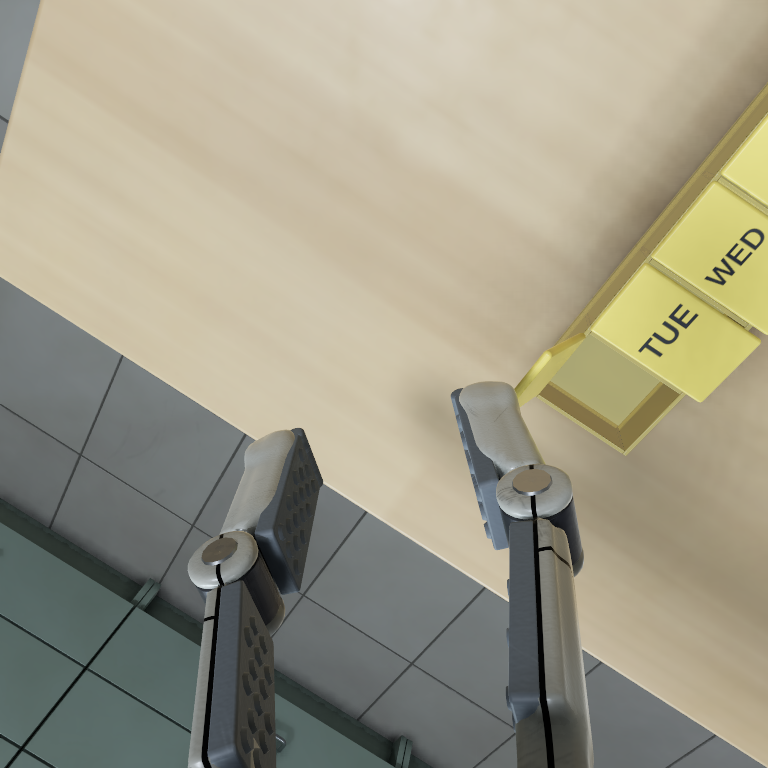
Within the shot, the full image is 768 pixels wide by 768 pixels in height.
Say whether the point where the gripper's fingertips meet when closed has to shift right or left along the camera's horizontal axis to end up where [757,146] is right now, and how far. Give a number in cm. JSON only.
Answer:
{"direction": "right", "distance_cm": 9.3}

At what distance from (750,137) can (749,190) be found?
0.51 inches

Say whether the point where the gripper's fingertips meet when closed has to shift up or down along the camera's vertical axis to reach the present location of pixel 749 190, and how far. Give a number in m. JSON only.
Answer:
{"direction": "up", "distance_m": 0.068}

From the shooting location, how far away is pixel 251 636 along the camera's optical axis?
0.302ft

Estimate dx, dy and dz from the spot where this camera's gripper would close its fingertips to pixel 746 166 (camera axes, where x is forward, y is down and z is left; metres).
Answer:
(0.032, -0.074, -0.092)

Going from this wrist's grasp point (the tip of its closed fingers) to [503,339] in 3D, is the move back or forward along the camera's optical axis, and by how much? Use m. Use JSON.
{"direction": "forward", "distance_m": 0.087}

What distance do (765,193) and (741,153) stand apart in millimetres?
12

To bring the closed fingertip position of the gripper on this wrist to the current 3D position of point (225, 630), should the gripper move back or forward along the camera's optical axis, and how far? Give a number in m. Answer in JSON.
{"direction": "back", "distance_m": 0.037}

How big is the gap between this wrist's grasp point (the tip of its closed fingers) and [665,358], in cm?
10.2

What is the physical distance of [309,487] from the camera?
0.134 meters

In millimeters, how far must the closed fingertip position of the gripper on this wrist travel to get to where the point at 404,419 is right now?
108

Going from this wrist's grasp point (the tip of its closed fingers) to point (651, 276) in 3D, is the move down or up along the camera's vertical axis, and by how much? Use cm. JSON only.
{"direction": "up", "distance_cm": 4.9}

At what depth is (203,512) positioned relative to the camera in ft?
4.723

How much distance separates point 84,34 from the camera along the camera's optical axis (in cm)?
20.5

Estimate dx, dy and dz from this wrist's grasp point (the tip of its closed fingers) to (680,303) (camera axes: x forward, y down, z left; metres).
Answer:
(0.048, -0.041, -0.083)

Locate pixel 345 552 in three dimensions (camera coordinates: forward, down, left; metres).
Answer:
(1.398, 0.372, 0.085)

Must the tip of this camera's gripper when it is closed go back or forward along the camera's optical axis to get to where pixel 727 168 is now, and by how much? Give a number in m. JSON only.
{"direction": "forward", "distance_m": 0.033}

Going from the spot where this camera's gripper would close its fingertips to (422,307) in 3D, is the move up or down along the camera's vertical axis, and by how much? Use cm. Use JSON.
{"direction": "up", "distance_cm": 4.5}

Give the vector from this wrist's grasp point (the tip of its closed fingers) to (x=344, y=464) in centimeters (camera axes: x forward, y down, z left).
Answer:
(12.1, 1.3, 1.6)
